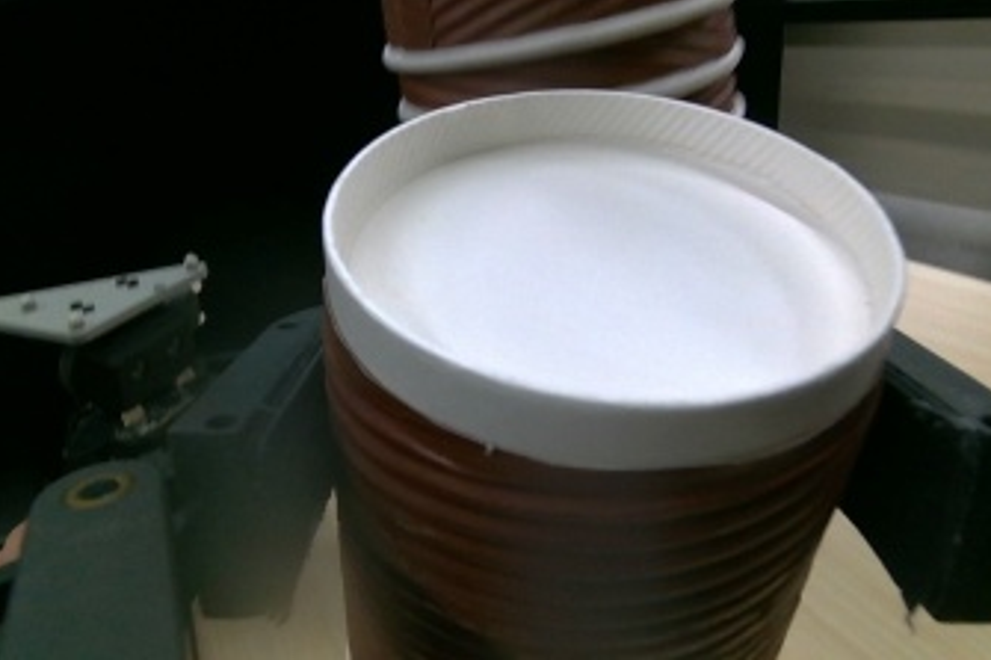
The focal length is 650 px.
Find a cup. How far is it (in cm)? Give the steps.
Pixel: (613, 273)
Edge pixels: (327, 375), (880, 371)
Span in pixels = √((880 - 327)² + (375 - 371)²) = 553 px
True span ≈ 5.8 cm
Depth = focal length · true span / span in pixels = 650 · 5.8 / 553 = 6.8 cm
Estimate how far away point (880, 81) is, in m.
1.428
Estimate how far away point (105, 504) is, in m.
0.062
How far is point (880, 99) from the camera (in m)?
1.443
